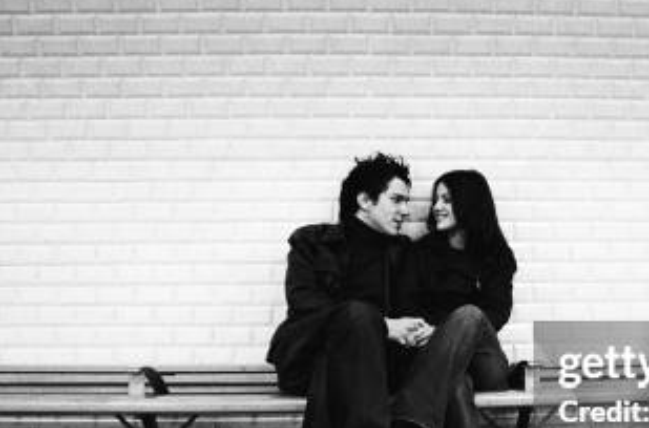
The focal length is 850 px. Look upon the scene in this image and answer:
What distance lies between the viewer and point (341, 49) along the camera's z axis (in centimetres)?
411

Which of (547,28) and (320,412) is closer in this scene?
(320,412)

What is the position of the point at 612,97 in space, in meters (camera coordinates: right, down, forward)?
(1.41, -0.57, 4.05)

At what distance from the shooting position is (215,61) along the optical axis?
4.14m

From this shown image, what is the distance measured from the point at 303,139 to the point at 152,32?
2.89 feet

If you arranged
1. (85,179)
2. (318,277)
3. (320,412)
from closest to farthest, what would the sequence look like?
1. (320,412)
2. (318,277)
3. (85,179)

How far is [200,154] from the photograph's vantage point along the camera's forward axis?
4125mm

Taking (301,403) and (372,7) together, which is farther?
(372,7)

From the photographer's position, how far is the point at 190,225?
410 cm

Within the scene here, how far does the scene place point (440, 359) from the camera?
9.72 ft

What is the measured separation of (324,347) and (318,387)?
18 cm

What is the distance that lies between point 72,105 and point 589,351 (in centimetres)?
273

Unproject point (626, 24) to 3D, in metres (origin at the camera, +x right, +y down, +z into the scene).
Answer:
(1.49, -0.94, 4.05)

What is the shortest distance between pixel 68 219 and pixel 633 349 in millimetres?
2762

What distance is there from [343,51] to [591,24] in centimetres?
122

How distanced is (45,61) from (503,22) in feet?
7.21

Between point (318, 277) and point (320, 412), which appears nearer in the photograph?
point (320, 412)

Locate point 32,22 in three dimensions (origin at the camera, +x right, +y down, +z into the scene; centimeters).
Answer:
(-137, -91, 424)

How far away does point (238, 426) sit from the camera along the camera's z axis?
396 cm

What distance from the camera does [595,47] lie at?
4.05 meters

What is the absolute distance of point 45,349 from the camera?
410 cm

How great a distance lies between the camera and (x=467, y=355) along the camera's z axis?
10.0ft

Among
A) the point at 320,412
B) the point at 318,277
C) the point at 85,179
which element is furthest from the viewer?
the point at 85,179
